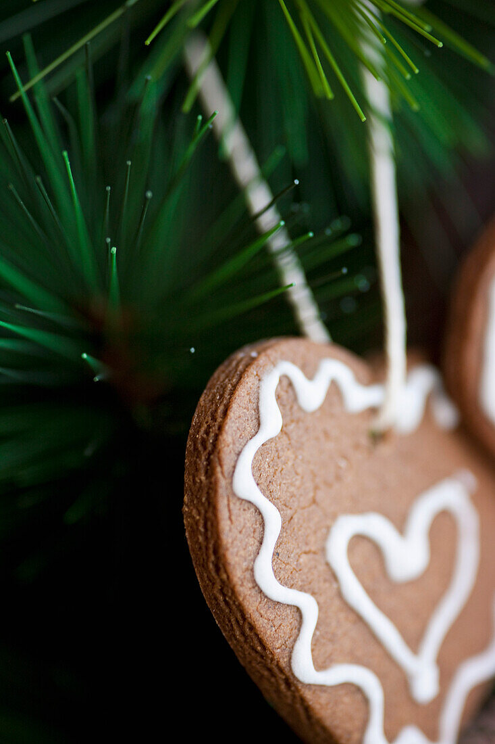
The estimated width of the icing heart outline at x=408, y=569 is 0.019 m.
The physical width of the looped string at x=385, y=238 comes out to 0.003 m.
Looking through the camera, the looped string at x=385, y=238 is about 0.117 m away.
